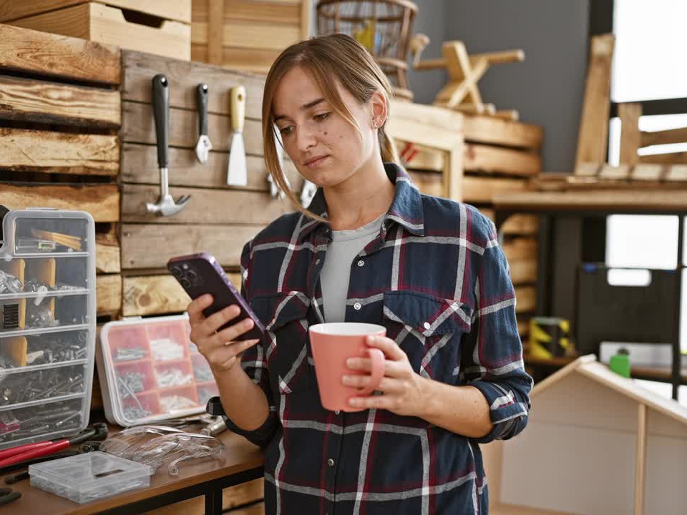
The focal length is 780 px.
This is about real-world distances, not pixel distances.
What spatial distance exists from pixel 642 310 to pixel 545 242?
69cm

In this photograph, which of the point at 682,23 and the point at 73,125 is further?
the point at 682,23

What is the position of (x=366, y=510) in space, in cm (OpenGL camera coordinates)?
(4, -43, -131)

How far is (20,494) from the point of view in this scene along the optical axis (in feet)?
4.17

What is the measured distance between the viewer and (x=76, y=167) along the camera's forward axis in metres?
1.78

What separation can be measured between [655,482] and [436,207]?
45.4 inches

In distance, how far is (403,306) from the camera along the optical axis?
1333mm

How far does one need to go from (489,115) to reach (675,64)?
0.91 metres

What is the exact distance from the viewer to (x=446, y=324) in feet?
4.38

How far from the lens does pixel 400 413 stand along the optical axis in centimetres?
120

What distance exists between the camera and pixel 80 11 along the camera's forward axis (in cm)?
183

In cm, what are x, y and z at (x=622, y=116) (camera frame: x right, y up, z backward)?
(122, 61, -340)

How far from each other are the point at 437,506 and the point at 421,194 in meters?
0.56

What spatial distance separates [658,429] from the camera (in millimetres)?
2062

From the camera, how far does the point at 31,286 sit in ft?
5.02

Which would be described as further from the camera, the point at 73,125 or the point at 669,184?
the point at 669,184

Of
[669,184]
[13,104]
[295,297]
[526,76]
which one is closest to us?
[295,297]

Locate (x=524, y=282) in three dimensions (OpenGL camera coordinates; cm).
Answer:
(84, -12, -362)

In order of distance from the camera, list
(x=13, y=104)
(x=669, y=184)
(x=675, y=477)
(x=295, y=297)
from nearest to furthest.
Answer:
(x=295, y=297) → (x=13, y=104) → (x=675, y=477) → (x=669, y=184)

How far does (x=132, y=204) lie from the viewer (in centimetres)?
188

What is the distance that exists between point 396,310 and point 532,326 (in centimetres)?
210

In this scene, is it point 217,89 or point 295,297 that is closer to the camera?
point 295,297

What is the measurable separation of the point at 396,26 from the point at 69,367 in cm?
194
